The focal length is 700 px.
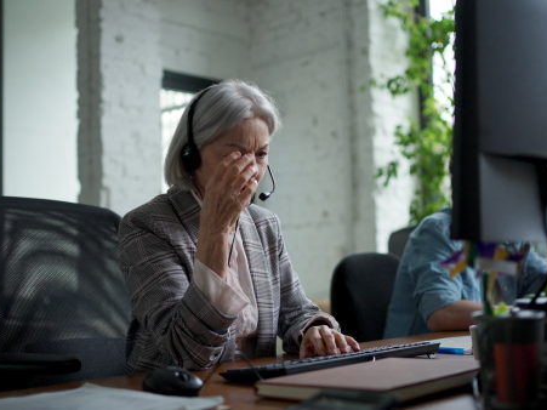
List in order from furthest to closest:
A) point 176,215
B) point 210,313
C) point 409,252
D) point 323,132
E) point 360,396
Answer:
point 323,132 → point 409,252 → point 176,215 → point 210,313 → point 360,396

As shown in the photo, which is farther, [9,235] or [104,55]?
[104,55]

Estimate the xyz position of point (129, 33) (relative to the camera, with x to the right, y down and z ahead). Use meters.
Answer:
(-0.72, -0.85, 3.48)

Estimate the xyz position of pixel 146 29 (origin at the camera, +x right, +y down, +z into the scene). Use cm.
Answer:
(-65, -89, 356)

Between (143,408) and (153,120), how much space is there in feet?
9.49

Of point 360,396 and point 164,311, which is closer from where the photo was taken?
point 360,396

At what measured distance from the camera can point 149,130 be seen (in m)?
3.50

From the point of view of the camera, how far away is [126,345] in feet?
4.58

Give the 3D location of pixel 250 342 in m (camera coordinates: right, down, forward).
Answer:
(-0.05, 0.28, 1.41)

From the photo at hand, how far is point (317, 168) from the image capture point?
4045 millimetres

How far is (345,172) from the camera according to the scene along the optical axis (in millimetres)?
3861

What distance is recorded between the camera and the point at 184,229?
1.38 metres

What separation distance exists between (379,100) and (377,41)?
0.32m

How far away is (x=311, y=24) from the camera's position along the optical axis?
13.5ft

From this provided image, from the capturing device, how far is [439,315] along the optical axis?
161cm

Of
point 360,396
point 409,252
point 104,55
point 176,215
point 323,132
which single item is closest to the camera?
point 360,396

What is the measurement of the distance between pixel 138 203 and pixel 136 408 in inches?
108

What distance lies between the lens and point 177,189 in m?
1.48

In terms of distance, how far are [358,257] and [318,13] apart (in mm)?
2504

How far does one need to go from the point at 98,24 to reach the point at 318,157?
1.41 metres

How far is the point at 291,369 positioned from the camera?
0.90m

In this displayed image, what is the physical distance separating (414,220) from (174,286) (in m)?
2.34

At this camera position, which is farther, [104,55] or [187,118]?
[104,55]
